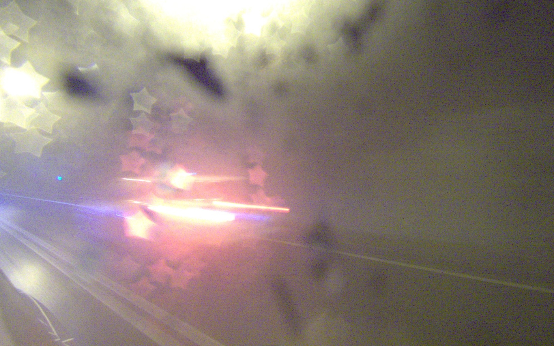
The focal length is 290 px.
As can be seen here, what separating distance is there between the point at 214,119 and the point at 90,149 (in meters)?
19.5

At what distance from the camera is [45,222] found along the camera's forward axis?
10.0 meters

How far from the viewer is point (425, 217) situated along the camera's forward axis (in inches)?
233

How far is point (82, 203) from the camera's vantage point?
18.7m

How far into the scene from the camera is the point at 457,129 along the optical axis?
5665 millimetres

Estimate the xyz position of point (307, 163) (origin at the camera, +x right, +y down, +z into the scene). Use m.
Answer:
(0.96, -0.25, 8.00)

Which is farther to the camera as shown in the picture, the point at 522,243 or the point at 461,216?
the point at 461,216

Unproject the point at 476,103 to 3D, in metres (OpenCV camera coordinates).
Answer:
(3.83, -1.25, 5.43)

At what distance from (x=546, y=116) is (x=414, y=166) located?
222 cm

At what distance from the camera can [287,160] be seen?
8.43 metres

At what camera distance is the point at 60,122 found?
56.2ft

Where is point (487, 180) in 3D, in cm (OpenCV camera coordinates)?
(399, 15, 536)

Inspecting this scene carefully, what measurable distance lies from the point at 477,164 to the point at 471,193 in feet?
1.78

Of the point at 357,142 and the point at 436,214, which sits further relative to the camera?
the point at 357,142

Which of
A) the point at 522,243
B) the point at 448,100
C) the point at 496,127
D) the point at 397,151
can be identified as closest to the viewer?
the point at 522,243

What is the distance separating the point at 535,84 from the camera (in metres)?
4.84

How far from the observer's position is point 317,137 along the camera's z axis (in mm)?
7813

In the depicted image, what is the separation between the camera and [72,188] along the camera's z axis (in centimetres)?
2760

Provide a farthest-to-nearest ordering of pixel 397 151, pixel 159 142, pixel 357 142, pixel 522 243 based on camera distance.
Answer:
pixel 159 142 > pixel 357 142 > pixel 397 151 > pixel 522 243

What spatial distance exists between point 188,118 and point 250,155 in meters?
3.53

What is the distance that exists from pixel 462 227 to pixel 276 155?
504 cm

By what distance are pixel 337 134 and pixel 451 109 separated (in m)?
2.54

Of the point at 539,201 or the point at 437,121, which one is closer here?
the point at 539,201
